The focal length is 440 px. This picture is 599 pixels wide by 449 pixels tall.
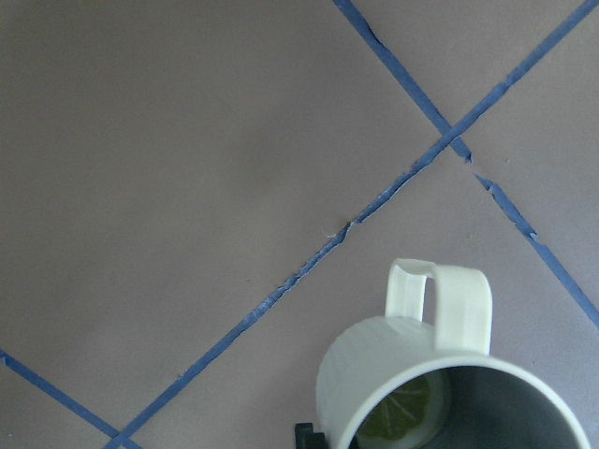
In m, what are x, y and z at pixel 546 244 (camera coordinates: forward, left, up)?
(0.391, -0.221, -0.016)

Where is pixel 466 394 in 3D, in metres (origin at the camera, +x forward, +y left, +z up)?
(0.195, -0.075, -0.075)

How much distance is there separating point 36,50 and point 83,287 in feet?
0.598

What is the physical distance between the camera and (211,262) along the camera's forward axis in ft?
1.187

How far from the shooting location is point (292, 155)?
0.347m

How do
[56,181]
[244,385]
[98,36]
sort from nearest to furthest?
[98,36] < [56,181] < [244,385]

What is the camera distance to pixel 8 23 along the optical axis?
0.302m

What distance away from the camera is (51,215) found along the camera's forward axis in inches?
13.32

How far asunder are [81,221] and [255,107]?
163 millimetres

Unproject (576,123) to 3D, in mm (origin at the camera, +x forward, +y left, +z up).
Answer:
(364, -232, 88)

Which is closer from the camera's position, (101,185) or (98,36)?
(98,36)

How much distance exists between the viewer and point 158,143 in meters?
0.334

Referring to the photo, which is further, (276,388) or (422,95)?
(276,388)

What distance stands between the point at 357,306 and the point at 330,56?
0.209 meters

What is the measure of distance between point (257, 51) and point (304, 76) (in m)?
0.039

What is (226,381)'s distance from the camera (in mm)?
391

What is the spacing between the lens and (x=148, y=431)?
1.295ft

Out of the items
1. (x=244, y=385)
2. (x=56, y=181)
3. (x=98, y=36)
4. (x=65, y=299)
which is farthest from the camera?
(x=244, y=385)

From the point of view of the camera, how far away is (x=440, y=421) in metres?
0.201

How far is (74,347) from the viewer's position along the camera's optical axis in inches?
14.46

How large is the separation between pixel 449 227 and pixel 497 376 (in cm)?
21.1

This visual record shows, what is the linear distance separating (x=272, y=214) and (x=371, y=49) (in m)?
0.149

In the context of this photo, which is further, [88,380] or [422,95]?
[88,380]
